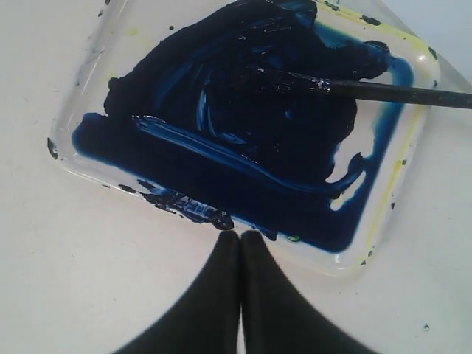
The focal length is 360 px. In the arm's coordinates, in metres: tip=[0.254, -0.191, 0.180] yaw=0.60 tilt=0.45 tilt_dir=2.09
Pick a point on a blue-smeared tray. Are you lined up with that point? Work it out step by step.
Blue-smeared tray: at (305, 171)
Spot straight below the gripper: (229, 221)
Gap right in the picture ≈ 0.060 m
Gap up in the picture ≈ 0.039 m
Picture right, in the arm's axes = (cos(yaw), sin(yaw)) = (cos(0.60), sin(0.60)) = (0.825, 0.565)
Picture up, in the arm's axes = (-sin(yaw), cos(yaw)) = (-0.565, 0.825)
Move = gap right · picture right + gap up · picture up = 0.060 · (0.825, 0.565) + 0.039 · (-0.565, 0.825) = (0.027, 0.066) m
New position = tip + move = (0.254, -0.191) + (0.027, 0.066) = (0.281, -0.125) m
Length of the move = √(0.027² + 0.066²) = 0.071 m
Lined up (within 0.02 m)? 0.071 ≥ 0.02, so no
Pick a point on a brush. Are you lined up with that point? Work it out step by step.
Brush: at (254, 80)
Spot straight below the gripper: (229, 221)
Gap right in the picture ≈ 0.020 m
Gap up in the picture ≈ 0.110 m
Picture right, in the arm's axes = (cos(yaw), sin(yaw)) = (cos(0.60), sin(0.60)) = (0.825, 0.565)
Picture up, in the arm's axes = (-sin(yaw), cos(yaw)) = (-0.565, 0.825)
Move = gap right · picture right + gap up · picture up = 0.020 · (0.825, 0.565) + 0.110 · (-0.565, 0.825) = (-0.046, 0.102) m
New position = tip + move = (0.254, -0.191) + (-0.046, 0.102) = (0.208, -0.089) m
Length of the move = √((-0.046)² + 0.102²) = 0.112 m
Lined up (within 0.02 m)? 0.112 ≥ 0.02, so no
